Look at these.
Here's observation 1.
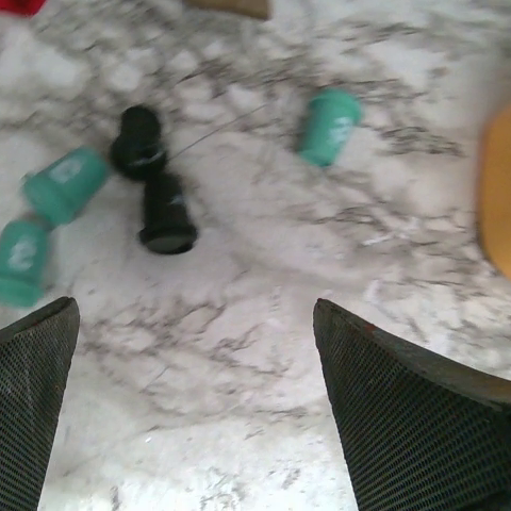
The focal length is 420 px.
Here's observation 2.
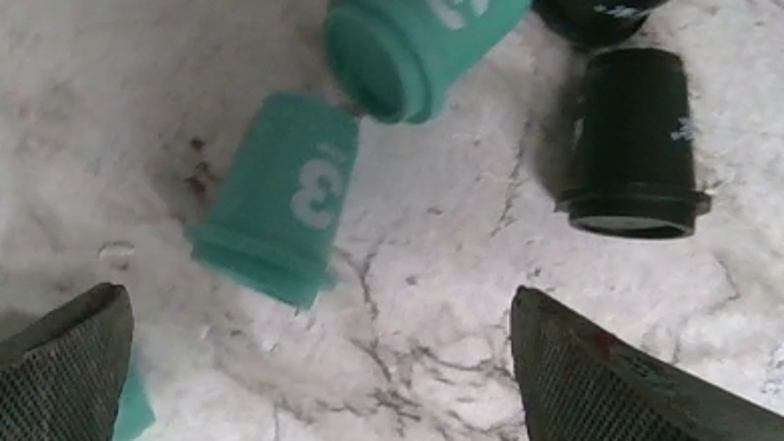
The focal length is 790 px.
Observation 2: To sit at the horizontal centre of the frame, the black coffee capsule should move left.
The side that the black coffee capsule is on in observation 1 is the left.
